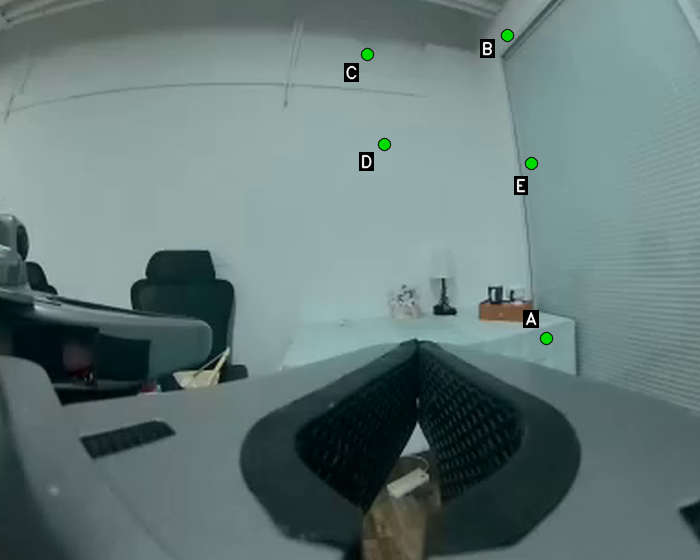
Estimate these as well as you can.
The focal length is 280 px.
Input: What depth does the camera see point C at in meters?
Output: 1.45 metres
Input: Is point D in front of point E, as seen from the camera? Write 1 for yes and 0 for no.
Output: 0
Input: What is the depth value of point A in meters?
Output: 1.02 metres
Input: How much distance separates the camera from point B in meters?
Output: 1.09 metres
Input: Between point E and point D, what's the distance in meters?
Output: 0.86 metres
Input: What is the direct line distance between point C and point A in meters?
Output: 1.95 metres
